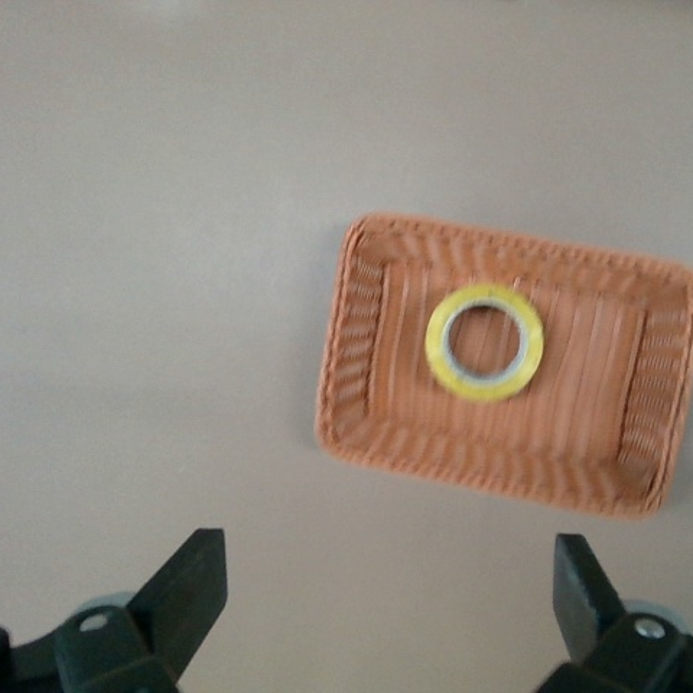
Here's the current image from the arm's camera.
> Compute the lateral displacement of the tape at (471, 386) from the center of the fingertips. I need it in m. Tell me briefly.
Close to 0.054 m right.
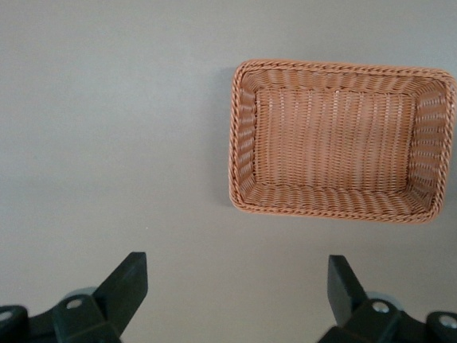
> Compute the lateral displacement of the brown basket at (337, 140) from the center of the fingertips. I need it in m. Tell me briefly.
Close to 0.151 m right.
